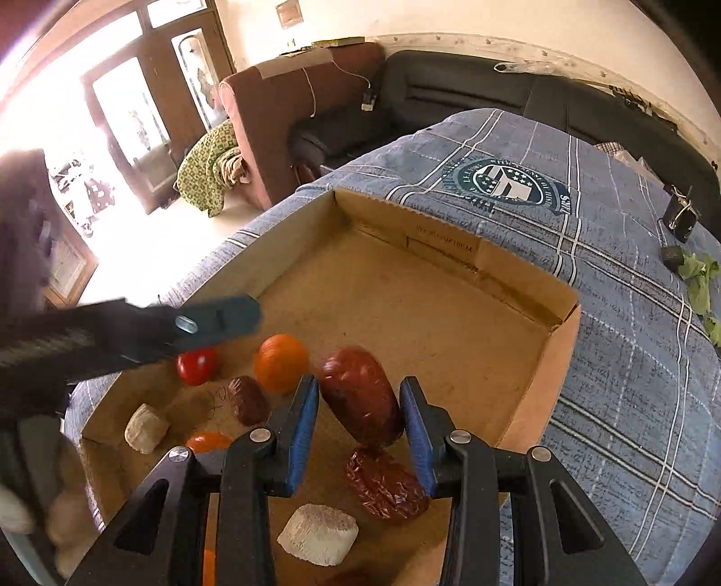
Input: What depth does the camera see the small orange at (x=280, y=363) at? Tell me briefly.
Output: The small orange at (x=280, y=363) has a depth from the camera of 13.6 centimetres.
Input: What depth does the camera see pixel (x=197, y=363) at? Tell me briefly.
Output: Pixel (x=197, y=363) has a depth from the camera of 15.0 centimetres.
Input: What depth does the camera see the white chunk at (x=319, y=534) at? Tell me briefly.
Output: The white chunk at (x=319, y=534) has a depth from the camera of 8.5 centimetres.
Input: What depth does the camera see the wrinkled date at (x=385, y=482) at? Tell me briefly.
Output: The wrinkled date at (x=385, y=482) has a depth from the camera of 10.0 centimetres.
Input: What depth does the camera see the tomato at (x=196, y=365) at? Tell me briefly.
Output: The tomato at (x=196, y=365) has a depth from the camera of 14.9 centimetres.
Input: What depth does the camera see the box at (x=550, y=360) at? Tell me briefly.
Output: The box at (x=550, y=360) has a depth from the camera of 12.5 centimetres.
